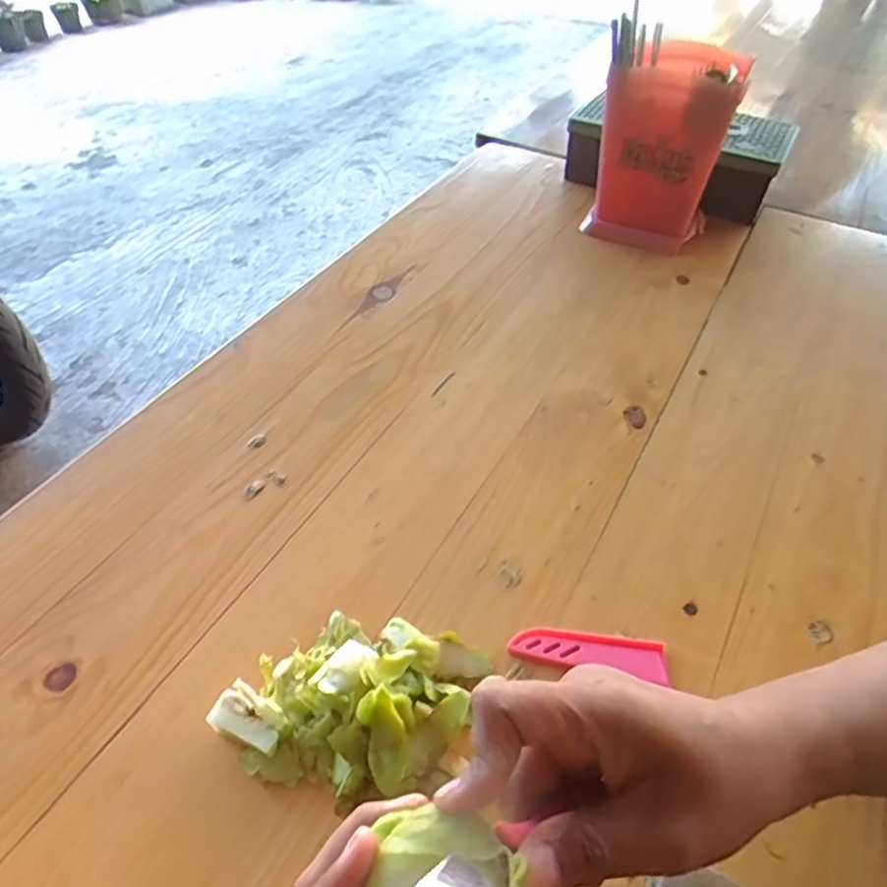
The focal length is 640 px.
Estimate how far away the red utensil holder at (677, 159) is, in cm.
65.1
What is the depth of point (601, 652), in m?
0.370
